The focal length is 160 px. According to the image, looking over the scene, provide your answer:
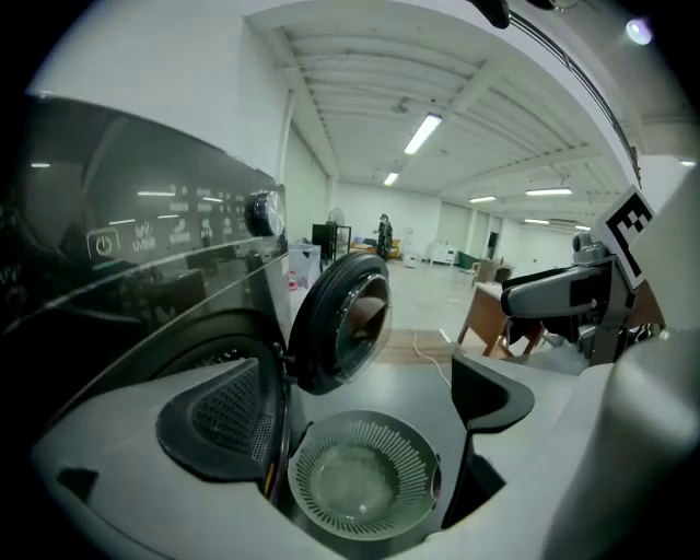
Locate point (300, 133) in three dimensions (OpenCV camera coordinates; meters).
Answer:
(-0.936, -2.498, 2.233)

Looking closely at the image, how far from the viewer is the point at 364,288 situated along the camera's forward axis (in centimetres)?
43.3

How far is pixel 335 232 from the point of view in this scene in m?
3.134

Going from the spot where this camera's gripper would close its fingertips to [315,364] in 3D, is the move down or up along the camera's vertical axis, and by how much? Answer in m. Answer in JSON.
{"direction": "down", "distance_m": 0.145}

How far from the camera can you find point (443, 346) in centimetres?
131.1

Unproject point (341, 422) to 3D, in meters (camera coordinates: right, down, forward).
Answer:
(-0.038, 0.429, 0.401)

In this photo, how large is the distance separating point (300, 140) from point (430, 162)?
117.75 inches

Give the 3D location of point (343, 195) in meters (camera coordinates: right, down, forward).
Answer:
(-0.381, -2.996, 5.541)

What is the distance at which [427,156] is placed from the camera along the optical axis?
10.102ft

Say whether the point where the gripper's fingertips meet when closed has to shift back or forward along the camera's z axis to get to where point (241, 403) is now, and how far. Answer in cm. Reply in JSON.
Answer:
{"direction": "back", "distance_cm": 4.1}

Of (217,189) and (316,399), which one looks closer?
(217,189)

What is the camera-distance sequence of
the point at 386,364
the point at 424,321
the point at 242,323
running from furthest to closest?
the point at 424,321 → the point at 386,364 → the point at 242,323

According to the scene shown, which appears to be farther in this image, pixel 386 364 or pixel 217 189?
pixel 386 364

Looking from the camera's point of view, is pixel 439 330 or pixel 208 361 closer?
pixel 208 361

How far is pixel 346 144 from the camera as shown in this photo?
3.162 meters

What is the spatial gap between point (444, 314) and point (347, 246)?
235.7cm

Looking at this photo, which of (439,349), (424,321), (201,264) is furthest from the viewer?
(424,321)

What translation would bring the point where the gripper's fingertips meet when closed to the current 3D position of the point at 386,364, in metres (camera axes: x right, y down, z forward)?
(0.190, 0.481, 0.841)

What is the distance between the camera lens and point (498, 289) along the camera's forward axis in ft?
3.516

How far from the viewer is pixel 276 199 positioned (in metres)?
0.207

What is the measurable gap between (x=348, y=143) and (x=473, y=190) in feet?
13.467

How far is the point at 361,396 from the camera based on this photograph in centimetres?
72.6

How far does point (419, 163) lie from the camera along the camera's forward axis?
3.496 metres

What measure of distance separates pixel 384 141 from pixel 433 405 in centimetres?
408.2

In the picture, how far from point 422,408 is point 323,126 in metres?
3.893

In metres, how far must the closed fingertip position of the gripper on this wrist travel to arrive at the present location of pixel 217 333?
0.153

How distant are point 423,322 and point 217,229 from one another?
2.259 metres
